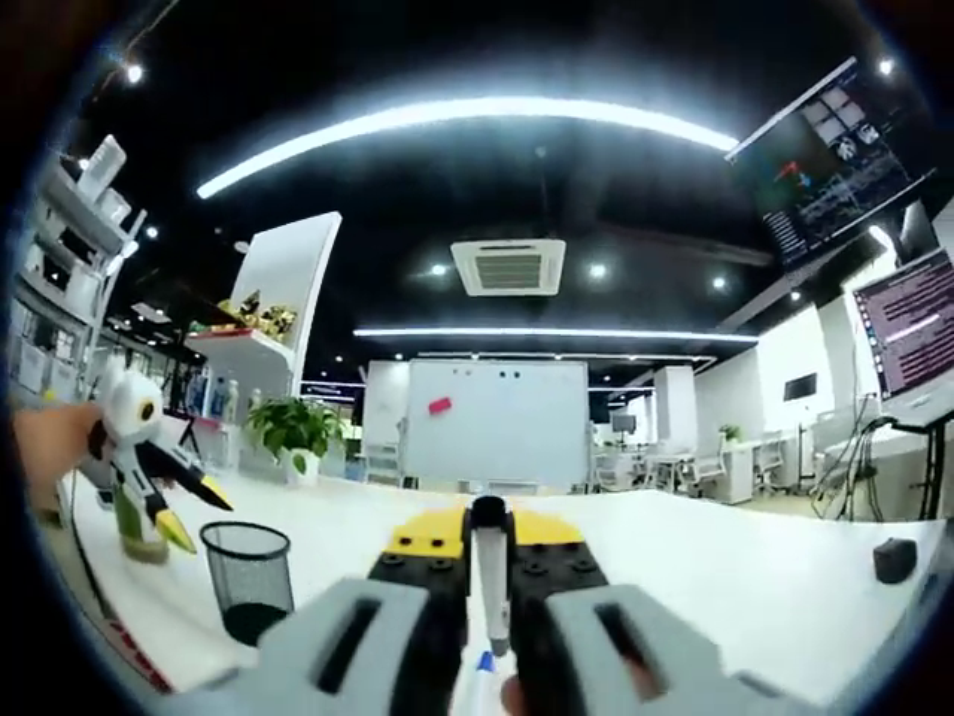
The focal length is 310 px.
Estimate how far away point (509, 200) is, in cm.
253.6
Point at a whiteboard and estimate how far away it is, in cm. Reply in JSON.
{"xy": [515, 424], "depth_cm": 145.7}
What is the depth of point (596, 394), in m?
5.854
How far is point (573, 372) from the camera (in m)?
1.496
